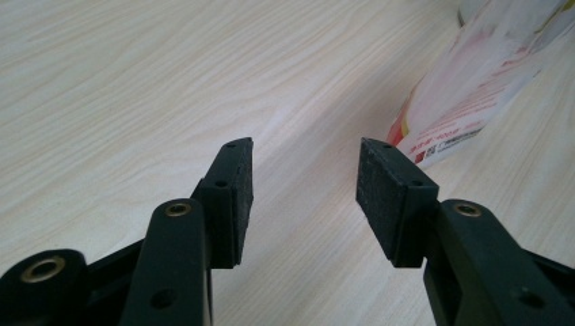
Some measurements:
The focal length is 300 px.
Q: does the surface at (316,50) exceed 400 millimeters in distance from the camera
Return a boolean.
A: False
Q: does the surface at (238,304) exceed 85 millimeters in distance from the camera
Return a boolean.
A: True
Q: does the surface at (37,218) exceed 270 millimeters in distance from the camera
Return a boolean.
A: False
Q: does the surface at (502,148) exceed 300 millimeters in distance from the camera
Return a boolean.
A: False
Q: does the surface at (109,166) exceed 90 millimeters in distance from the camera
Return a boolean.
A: True
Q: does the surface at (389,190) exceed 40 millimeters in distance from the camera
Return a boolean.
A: True
